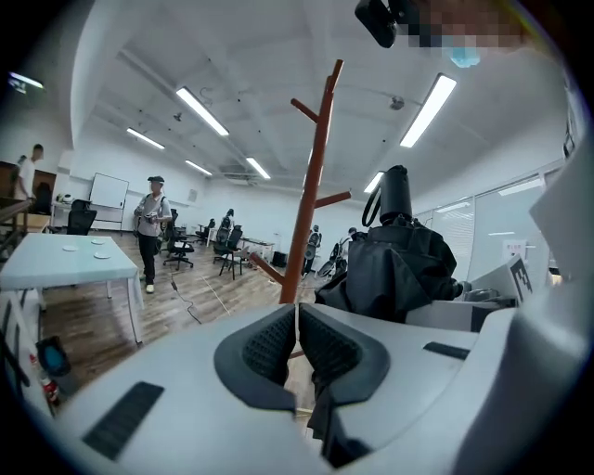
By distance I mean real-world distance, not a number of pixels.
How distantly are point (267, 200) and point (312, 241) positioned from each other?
275.6 centimetres

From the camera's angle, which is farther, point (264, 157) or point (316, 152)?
point (264, 157)

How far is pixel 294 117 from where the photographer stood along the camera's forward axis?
2.831 m

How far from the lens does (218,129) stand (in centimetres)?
243.2

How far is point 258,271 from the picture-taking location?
13.632 feet

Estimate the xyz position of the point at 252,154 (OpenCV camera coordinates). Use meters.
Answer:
(-1.544, -2.901, 4.540)

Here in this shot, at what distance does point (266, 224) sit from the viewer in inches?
219.61

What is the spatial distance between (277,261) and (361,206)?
3.709 m

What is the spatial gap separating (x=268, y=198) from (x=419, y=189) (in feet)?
16.913

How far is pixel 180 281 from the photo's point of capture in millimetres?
2291

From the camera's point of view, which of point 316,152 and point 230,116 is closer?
point 316,152

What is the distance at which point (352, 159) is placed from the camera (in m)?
3.736

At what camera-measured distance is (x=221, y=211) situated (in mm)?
6001

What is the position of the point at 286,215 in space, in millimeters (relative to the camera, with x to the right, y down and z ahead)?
(-378, -761, 5483)

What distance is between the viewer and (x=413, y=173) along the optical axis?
297.0cm

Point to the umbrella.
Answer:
[394, 256]

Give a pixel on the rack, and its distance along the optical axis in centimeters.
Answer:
(311, 185), 36.4 centimeters

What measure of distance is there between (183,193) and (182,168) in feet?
3.739

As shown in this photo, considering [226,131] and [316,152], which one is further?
[226,131]
